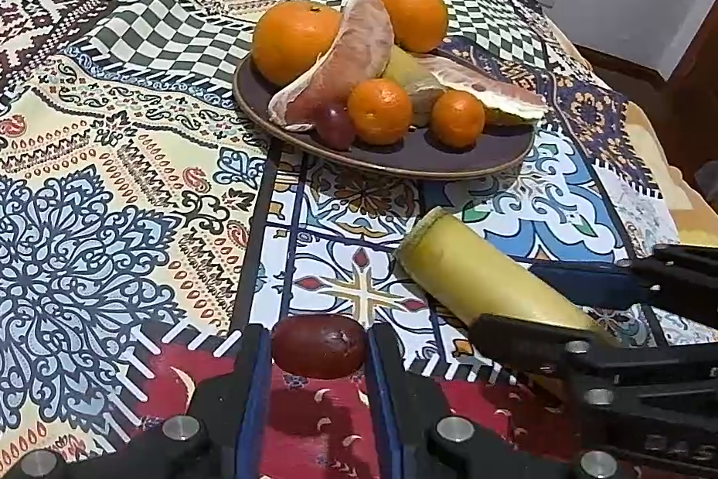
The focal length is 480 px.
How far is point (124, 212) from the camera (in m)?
0.20
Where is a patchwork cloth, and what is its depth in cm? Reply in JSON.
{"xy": [51, 234], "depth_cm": 18.3}
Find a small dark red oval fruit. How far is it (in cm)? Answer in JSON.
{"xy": [321, 346], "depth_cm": 11.6}
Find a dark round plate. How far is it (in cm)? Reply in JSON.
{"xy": [420, 157], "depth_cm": 26.4}
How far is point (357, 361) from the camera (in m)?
0.12
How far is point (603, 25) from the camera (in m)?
1.67
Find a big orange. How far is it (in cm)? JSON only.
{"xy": [296, 31], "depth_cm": 26.5}
